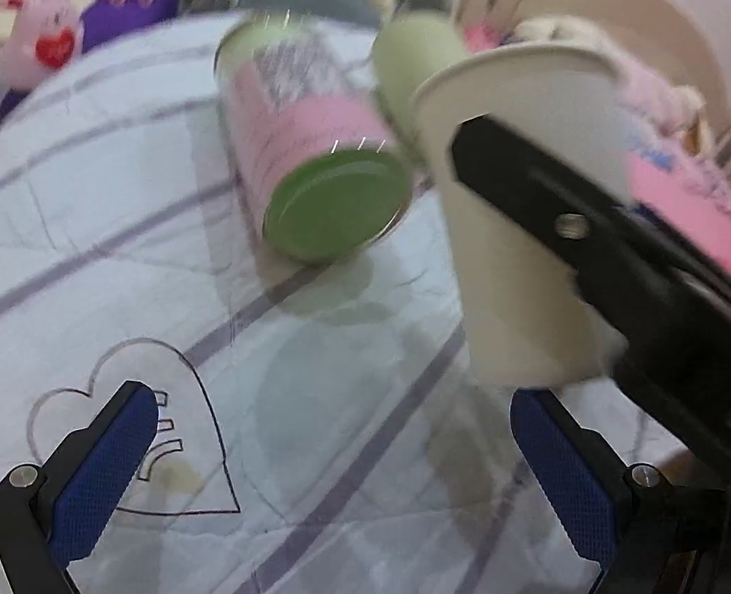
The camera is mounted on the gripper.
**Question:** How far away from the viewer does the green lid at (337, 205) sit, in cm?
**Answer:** 16 cm

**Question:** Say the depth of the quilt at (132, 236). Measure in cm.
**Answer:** 15 cm

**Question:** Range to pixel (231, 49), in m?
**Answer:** 0.19 m

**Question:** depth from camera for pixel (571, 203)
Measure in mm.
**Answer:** 79 mm

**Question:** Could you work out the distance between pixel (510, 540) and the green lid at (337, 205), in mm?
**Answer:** 146 mm

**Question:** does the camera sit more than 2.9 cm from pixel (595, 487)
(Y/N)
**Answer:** Y

